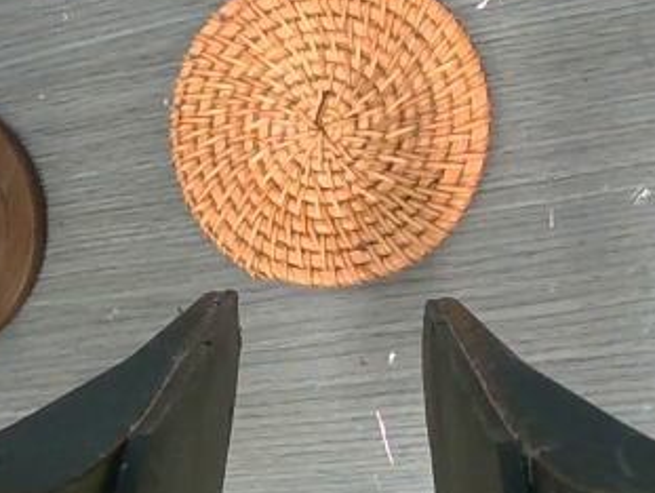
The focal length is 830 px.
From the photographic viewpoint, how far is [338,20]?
0.243m

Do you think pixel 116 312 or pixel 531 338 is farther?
pixel 116 312

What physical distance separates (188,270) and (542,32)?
13.1 cm

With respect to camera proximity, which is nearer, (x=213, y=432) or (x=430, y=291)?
(x=213, y=432)

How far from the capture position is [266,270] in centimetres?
25.4

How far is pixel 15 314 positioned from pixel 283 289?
9.6 centimetres

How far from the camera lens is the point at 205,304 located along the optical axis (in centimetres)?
13.8

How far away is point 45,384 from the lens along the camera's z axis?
28.3 centimetres

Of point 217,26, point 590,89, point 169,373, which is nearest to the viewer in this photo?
point 169,373

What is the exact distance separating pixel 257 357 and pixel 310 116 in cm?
7.7

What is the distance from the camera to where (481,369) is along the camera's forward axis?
0.339 ft

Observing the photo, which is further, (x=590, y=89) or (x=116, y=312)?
(x=116, y=312)

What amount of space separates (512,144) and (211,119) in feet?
0.302

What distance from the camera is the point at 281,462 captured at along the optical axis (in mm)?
264

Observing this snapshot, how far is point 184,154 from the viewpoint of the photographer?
0.260 m

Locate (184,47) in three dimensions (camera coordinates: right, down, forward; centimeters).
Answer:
(-4.6, -6.4, 26.2)

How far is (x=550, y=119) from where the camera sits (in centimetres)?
23.6

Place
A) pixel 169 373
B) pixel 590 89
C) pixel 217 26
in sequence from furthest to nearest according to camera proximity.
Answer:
pixel 217 26, pixel 590 89, pixel 169 373

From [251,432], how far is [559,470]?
0.206 metres

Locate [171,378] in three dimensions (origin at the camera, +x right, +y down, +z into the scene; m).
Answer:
(-0.019, 0.016, 0.102)

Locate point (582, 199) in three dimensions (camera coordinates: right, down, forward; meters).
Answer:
(0.073, -0.014, 0.235)

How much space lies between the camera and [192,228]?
0.872 feet

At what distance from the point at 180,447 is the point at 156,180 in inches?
7.08
